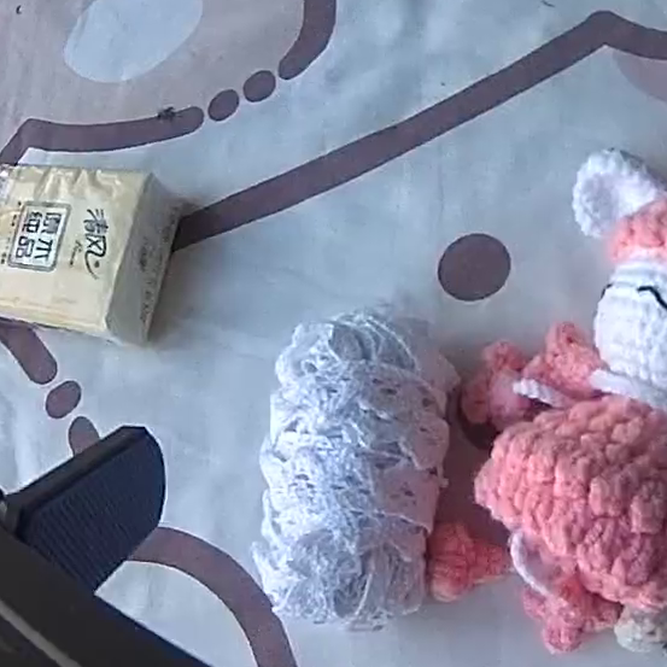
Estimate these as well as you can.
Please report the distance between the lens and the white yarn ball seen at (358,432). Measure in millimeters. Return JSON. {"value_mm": 213}
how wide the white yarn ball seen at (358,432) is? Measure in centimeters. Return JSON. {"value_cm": 5}
